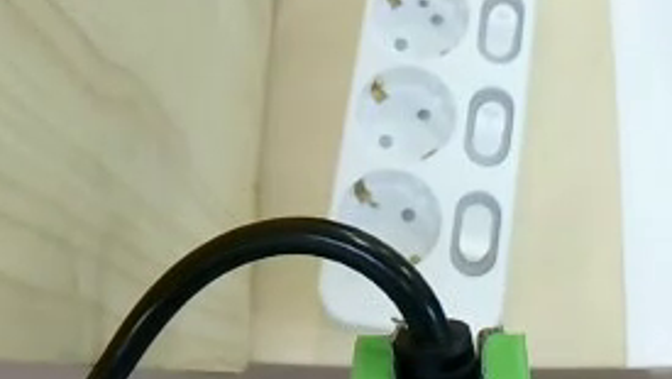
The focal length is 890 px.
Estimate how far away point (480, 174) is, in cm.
33.4
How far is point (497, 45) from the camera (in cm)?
34.8
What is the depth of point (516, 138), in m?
0.338
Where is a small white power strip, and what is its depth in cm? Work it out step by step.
Location: (438, 86)
Edges: (348, 104), (525, 124)
Apparent span = √((525 − 348)² + (124 − 104)²) = 178 px
Real span ≈ 7.0 cm
Distance from the camera = focal length × real span / apparent span = 890 × 7.0 / 178 = 35.0 cm
